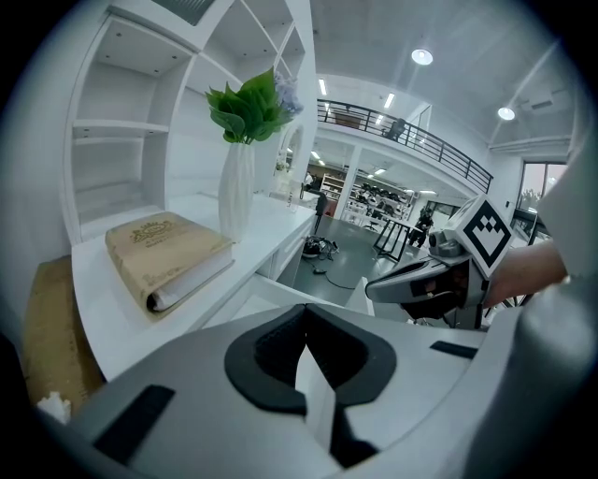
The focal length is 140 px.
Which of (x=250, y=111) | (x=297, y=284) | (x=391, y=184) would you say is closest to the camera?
(x=250, y=111)

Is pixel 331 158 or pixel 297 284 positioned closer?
pixel 297 284

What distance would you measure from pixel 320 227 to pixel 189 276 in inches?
124.12

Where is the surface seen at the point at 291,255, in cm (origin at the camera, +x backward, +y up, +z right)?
(-58.6, -7.7, -3.8)

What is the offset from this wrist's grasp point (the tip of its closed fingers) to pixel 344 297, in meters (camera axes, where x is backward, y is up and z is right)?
(-1.207, -0.552, 0.433)

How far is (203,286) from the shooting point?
17.5cm

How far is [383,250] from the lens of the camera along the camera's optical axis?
2813 millimetres

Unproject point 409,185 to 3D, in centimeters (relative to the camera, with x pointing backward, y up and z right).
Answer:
(-404.8, 181.4, 382.3)

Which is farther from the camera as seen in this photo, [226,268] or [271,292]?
[271,292]

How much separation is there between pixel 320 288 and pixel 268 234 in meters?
1.14

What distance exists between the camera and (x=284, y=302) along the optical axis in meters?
0.40

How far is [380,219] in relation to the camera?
4159 millimetres

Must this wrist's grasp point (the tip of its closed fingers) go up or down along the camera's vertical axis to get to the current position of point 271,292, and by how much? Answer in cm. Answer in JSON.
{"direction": "down", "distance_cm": 10.9}

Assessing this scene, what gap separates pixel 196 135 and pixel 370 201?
4558mm

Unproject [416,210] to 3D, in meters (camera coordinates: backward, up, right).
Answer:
(-4.125, 0.940, 4.095)

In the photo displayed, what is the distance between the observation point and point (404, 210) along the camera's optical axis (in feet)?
13.19

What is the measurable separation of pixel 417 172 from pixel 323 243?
4418 mm

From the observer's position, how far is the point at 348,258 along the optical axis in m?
2.16

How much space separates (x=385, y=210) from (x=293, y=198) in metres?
4.43

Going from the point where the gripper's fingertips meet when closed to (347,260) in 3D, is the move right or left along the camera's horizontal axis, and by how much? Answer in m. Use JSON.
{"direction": "right", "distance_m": 0.710}

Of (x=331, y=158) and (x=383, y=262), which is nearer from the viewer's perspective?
(x=383, y=262)

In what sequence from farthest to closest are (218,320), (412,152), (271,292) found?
(412,152) > (271,292) > (218,320)

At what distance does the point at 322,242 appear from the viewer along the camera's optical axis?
2020 millimetres

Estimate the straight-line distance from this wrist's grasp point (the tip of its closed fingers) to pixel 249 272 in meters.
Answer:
0.16

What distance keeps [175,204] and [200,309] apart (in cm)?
51.5

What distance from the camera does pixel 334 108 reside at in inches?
141.21

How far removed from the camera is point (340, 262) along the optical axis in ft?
6.50
